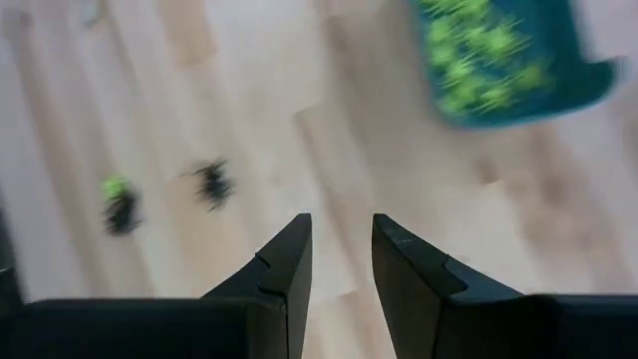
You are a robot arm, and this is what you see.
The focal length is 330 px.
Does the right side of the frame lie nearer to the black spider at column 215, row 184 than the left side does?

no

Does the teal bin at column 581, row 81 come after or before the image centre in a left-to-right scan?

after

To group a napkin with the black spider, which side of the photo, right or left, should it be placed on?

left

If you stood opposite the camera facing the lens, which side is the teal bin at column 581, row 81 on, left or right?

left

